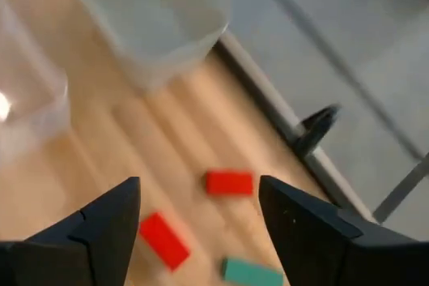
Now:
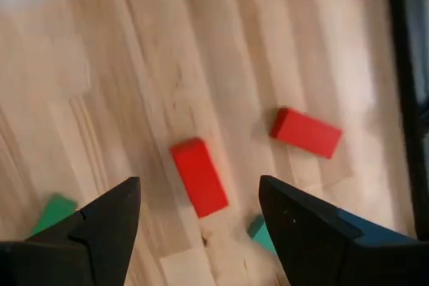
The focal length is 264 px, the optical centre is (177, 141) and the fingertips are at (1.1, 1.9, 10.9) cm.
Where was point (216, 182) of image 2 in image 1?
[175, 238]
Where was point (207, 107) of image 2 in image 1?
[154, 188]
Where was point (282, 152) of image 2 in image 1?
[222, 205]
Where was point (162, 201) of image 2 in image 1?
[142, 273]
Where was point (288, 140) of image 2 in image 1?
[219, 191]
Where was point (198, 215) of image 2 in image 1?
[171, 268]
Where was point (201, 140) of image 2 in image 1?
[158, 214]
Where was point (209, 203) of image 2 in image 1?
[175, 256]
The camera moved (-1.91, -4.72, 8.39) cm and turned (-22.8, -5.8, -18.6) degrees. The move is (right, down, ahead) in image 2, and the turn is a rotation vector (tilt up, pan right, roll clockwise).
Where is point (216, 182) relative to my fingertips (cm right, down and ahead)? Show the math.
Match in image 1: (175, 238)
Lens distortion: small
Corrected for the turn = (175, 238) rotated by (22.8, 5.8, 18.6) degrees = (188, 129)
Shift in y = 129 - 182 = -53 px
Pixels from centre = 129 - 141 = -12 px
Depth = (focal length * move down - pixels from centre * move ahead) / shift = (264 * (-4.72) - (-12) * 8.39) / (-53) = (-1246.08 - (-100.68)) / (-53) = -1145.4 / (-53) = 21.6 cm
Right of the camera = (x - centre x) * depth / focal length = (216 - 177) * 21.6 / 264 = 3.2 cm
Down from the camera = (y - centre y) * depth / focal length = (182 - 141) * 21.6 / 264 = 3.4 cm
From the fingertips = (right, down, depth) - fingertips = (3.2, 3.4, 21.6) - (1.1, 1.9, 10.9) = (2.1, 1.5, 10.7) cm
Between the fingers? no
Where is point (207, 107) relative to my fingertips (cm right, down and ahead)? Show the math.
Match in image 1: (154, 188)
Lens distortion: small
Corrected for the turn = (154, 188) rotated by (22.8, 5.8, 18.6) degrees = (184, 78)
Shift in y = 78 - 107 = -29 px
Pixels from centre = 78 - 141 = -63 px
Depth = (focal length * move down - pixels from centre * move ahead) / shift = (264 * (-4.72) - (-63) * 8.39) / (-29) = (-1246.08 - (-528.57)) / (-29) = -717.51 / (-29) = 24.7 cm
Right of the camera = (x - centre x) * depth / focal length = (207 - 177) * 24.7 / 264 = 2.8 cm
Down from the camera = (y - centre y) * depth / focal length = (107 - 141) * 24.7 / 264 = -3.2 cm
From the fingertips = (right, down, depth) - fingertips = (2.8, -3.2, 24.7) - (1.1, 1.9, 10.9) = (1.7, -5.1, 13.8) cm
Between the fingers? no
